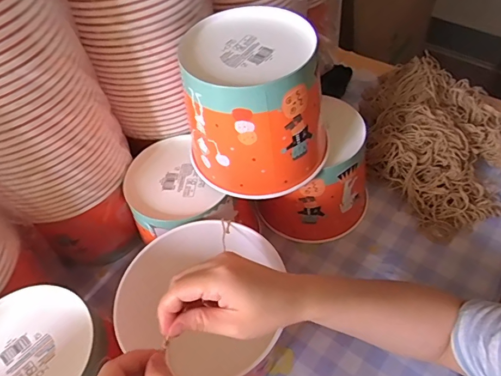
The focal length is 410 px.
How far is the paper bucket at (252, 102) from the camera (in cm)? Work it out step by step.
Edge pixels: (250, 6), (250, 199)
Physical size ≈ 20.1 cm
Apparent size = 199 - 6 = 193 px
Depth = focal length · physical size / apparent size = 410 · 20.1 / 193 = 42.7 cm
